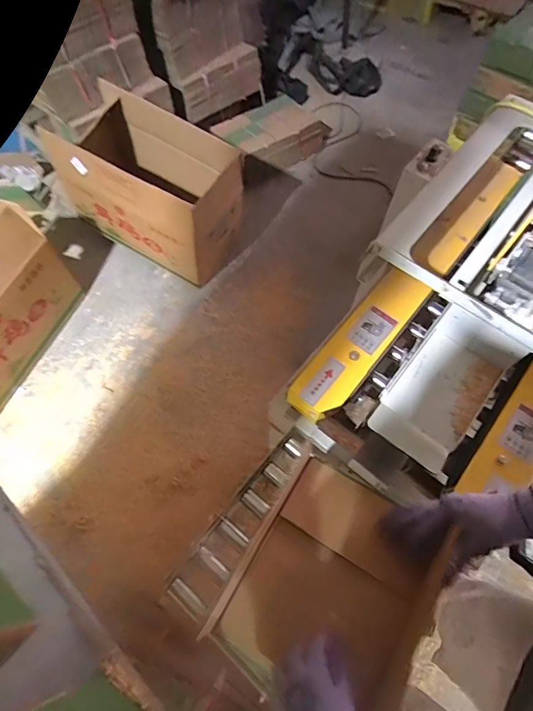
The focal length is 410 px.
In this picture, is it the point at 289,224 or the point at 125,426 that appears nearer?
the point at 125,426

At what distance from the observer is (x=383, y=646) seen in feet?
1.59

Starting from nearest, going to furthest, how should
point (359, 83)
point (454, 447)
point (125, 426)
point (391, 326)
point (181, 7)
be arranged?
point (454, 447), point (391, 326), point (125, 426), point (181, 7), point (359, 83)

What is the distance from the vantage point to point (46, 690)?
405 millimetres

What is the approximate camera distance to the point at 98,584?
114.7cm

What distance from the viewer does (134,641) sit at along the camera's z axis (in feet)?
3.30

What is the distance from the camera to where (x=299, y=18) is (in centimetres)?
222.7

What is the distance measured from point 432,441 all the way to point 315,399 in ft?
0.59

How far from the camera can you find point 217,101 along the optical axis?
1.78m

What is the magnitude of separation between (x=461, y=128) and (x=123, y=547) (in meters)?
1.99

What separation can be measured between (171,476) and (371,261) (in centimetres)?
97.9

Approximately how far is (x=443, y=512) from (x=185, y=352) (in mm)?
1164

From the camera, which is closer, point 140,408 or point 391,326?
point 391,326

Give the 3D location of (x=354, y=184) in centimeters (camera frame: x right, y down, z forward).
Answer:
(35.1, -68.1, 162.8)

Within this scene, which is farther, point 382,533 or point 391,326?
point 391,326

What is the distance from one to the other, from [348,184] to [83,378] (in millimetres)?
1270

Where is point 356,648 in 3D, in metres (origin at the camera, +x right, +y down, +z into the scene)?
(0.107, 0.350, 0.487)

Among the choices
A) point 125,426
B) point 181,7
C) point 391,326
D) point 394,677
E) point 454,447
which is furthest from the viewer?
point 181,7

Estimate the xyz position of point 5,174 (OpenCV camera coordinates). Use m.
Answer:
(-1.173, -0.813, 1.831)

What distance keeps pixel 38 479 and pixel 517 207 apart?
150.1cm

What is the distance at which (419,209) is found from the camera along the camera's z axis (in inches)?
30.32

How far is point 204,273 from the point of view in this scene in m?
1.53

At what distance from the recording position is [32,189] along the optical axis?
1.85 metres
